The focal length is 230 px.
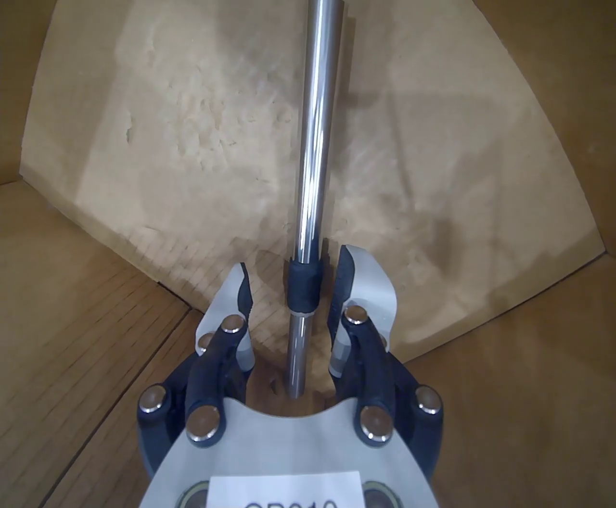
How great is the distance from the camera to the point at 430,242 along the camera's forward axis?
0.408 feet

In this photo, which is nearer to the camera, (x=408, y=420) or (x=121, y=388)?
(x=408, y=420)

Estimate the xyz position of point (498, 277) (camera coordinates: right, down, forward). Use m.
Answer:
(0.114, 0.012, 0.127)

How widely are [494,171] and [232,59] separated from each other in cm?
12.9

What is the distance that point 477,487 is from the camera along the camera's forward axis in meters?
0.10

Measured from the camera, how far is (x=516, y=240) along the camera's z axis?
115mm

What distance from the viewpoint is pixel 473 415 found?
0.377ft

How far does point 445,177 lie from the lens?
0.11m

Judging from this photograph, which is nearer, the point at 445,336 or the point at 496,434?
the point at 496,434

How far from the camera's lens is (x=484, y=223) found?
11.4cm

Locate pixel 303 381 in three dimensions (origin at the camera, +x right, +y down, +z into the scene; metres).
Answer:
(0.002, 0.087, 0.163)

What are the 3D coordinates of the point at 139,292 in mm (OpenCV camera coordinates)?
(-107, 23, 152)

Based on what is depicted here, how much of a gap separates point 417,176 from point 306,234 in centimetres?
6.2

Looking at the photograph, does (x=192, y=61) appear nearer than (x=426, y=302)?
Yes

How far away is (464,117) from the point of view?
9.3 cm

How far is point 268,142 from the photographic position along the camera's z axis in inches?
4.38

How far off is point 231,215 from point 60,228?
11.2 centimetres

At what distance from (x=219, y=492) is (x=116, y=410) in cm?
10.4

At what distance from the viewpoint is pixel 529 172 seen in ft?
0.32

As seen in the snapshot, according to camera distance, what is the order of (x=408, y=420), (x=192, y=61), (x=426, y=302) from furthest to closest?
1. (x=426, y=302)
2. (x=192, y=61)
3. (x=408, y=420)

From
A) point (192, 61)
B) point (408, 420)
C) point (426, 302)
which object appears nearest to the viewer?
point (408, 420)

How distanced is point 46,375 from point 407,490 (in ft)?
0.50

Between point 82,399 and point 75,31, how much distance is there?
7.02 inches
